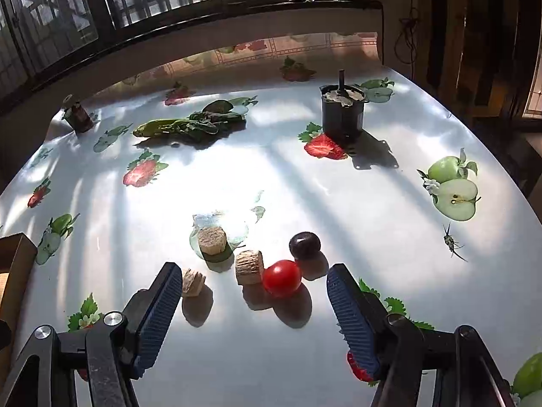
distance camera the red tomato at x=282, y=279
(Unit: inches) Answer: 7.3
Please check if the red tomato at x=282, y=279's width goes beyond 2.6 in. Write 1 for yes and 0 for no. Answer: 0
